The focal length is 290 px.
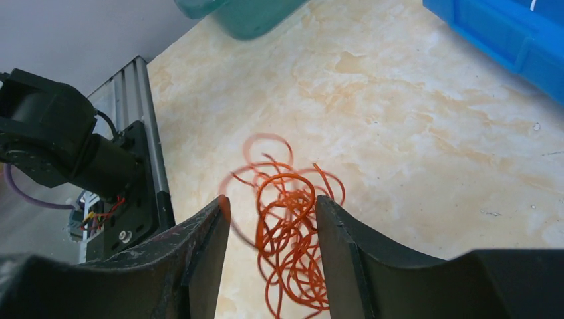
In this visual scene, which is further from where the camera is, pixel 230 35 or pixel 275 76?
pixel 230 35

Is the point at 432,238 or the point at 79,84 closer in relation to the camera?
the point at 432,238

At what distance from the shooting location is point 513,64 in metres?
0.190

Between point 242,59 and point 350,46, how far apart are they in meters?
0.155

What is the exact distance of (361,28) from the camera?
31.5cm

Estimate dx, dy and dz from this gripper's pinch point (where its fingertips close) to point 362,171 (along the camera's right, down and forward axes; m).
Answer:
(0.069, -0.013, 0.084)

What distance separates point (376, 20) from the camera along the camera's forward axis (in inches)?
12.21

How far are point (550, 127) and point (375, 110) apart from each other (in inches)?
4.66

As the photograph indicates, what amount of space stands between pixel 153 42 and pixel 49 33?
0.540ft

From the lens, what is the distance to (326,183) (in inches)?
9.57

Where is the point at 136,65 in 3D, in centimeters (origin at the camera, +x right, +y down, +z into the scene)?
(-28.3, -18.6, 55.2)

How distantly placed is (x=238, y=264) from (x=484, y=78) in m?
0.250

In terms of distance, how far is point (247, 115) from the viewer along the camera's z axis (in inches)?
13.03

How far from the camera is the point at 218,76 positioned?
1.313ft

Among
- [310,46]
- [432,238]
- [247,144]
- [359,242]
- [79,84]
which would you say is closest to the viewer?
[359,242]

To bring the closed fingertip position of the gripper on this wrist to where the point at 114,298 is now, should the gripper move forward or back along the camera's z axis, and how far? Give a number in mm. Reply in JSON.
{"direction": "back", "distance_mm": 100}

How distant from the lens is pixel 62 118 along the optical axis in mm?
271

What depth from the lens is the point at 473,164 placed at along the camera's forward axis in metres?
0.198

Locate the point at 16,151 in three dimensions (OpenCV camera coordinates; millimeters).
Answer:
(-234, -9, 250)

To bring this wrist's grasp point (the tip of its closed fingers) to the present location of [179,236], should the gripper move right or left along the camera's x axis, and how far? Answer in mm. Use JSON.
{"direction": "left", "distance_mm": 28}

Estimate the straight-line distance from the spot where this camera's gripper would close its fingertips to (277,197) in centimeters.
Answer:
11.0

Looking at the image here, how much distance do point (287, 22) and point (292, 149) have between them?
20.5 centimetres

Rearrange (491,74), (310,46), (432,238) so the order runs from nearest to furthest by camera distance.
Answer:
1. (432,238)
2. (491,74)
3. (310,46)

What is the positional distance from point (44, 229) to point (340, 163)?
1.416 ft

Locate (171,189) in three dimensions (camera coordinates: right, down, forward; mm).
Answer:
(-128, 32, 330)

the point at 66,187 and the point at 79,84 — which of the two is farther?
the point at 79,84

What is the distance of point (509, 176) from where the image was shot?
184 millimetres
